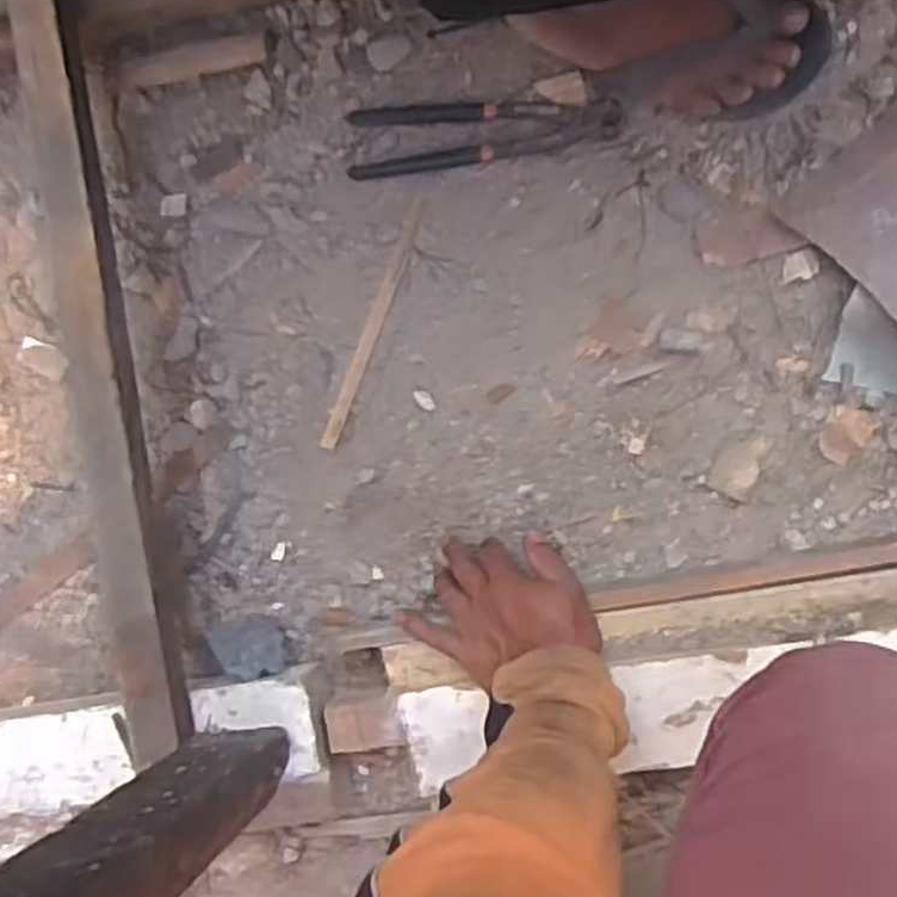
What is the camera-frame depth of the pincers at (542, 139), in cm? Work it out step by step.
Edge pixels: (348, 169), (616, 134)
Physical size across the view ~ 21.8 cm
Size in pixels = sqrt((616 - 348)**2 + (169 - 134)**2) = 270 px
Focal length ~ 910 px
Depth = focal length * physical size / size in pixels = 910 * 21.8 / 270 = 73.5 cm
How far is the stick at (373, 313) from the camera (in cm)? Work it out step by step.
Edge pixels: (421, 197), (327, 450)
Physical size across the view ~ 22.3 cm
Size in pixels = sqrt((421 - 327)**2 + (450 - 197)**2) = 270 px
Depth = focal length * physical size / size in pixels = 910 * 22.3 / 270 = 75.2 cm
